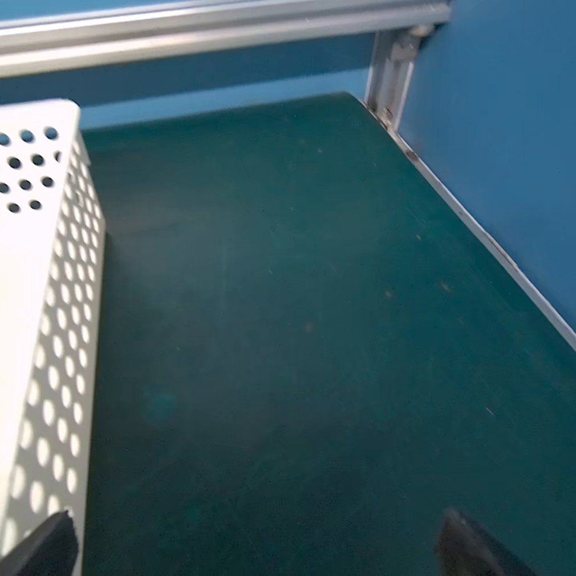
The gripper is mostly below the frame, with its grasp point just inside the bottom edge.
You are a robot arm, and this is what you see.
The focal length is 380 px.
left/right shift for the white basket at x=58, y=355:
8.3 centimetres left
